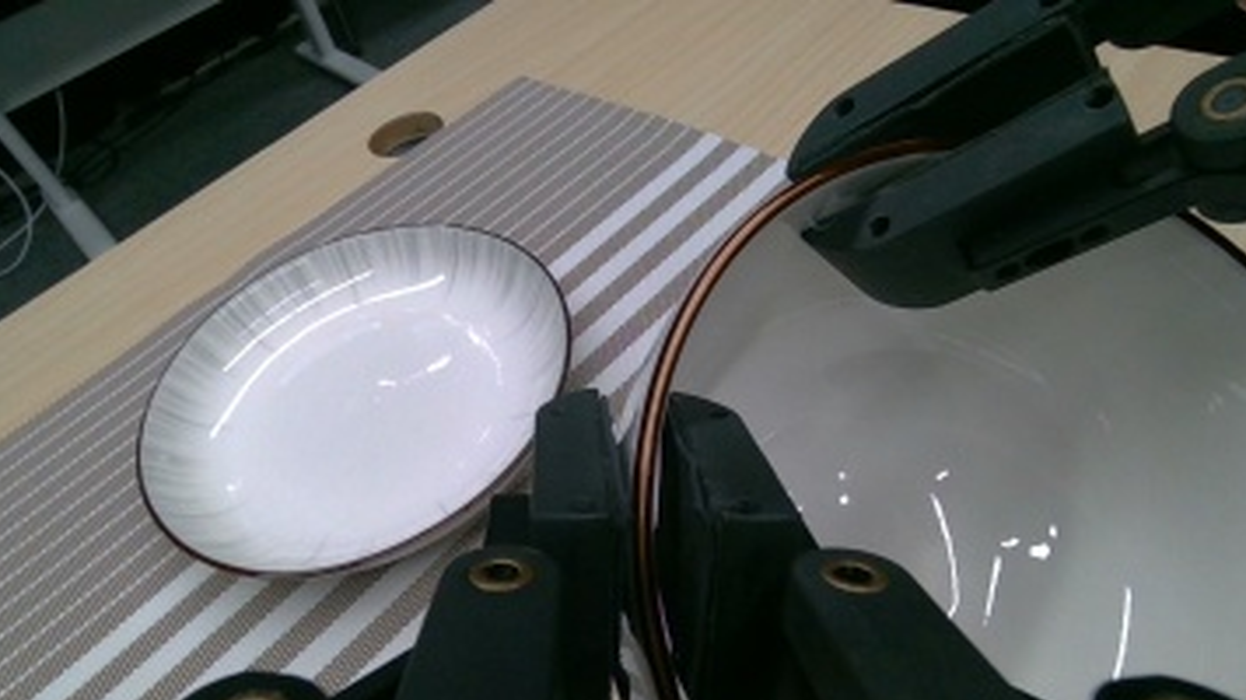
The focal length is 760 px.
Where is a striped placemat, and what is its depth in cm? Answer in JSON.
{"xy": [43, 621], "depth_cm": 30.0}
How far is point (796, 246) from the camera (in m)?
0.107
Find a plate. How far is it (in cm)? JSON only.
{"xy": [351, 390], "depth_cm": 33.6}
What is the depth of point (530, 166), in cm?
42.8
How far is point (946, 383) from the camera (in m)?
0.141
